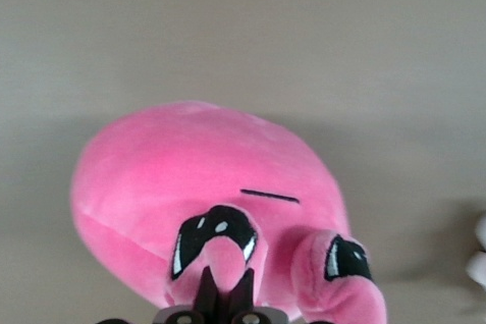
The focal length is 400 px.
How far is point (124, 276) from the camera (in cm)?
21.0
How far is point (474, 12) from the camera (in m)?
0.484
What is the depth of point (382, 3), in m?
0.461
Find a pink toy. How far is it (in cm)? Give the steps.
Position in the image: (185, 186)
Edge pixels: (72, 185), (350, 235)
Apparent span = sqrt((350 - 72)^2 + (235 - 185)^2) = 282 px
True span ≈ 15.1 cm
Distance from the camera = focal length * true span / apparent span = 400 * 15.1 / 282 = 21.4 cm
